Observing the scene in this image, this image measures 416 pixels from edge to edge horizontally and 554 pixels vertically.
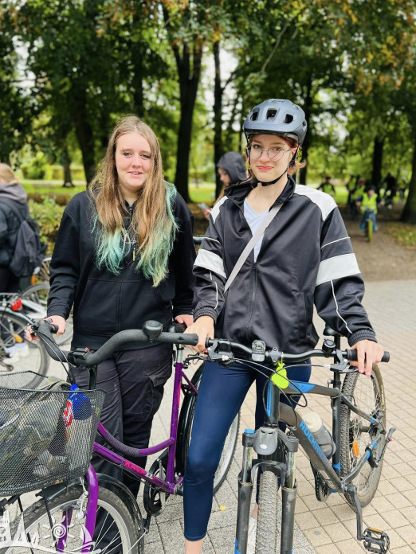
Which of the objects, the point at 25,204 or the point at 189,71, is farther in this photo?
the point at 189,71

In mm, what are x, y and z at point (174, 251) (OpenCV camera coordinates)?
(-164, -125, 2568)

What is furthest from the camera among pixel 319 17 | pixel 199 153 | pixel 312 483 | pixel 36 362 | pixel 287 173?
pixel 199 153

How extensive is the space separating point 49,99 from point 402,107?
39.0ft

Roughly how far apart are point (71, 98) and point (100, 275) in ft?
38.0

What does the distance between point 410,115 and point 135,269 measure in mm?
18657

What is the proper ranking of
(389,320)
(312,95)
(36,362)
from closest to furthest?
1. (36,362)
2. (389,320)
3. (312,95)

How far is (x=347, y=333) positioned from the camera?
2204mm

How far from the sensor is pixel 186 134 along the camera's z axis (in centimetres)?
1530

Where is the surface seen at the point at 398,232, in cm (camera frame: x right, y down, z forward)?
(525, -124, 1470)

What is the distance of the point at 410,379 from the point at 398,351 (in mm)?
849

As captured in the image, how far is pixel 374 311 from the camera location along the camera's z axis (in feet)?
25.2

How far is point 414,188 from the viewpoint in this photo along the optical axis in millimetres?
16099

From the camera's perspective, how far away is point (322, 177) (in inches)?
1081

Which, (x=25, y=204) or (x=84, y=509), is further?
(x=25, y=204)

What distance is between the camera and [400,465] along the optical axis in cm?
351

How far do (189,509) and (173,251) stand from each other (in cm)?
117

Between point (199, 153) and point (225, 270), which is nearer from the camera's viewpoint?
point (225, 270)

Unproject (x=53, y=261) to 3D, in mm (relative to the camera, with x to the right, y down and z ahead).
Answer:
(-703, -71, 2417)

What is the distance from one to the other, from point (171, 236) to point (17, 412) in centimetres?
115

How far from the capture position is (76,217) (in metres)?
2.38

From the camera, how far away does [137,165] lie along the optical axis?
2346 millimetres

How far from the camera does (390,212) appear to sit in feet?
66.0
